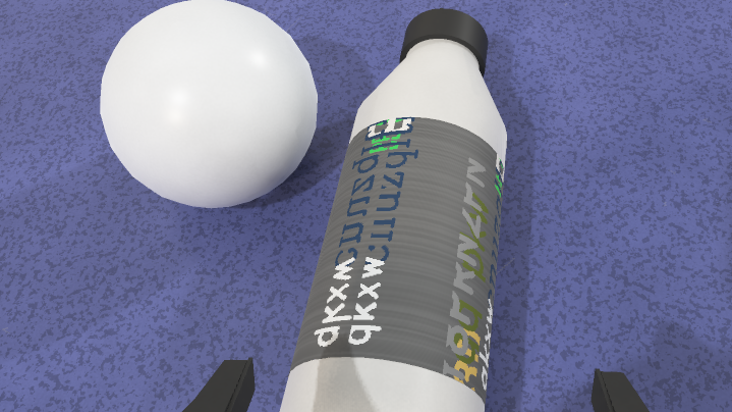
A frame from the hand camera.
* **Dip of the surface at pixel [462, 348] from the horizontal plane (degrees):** 50
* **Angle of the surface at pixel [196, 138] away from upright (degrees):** 26
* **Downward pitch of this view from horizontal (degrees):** 55
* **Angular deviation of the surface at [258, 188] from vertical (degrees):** 18
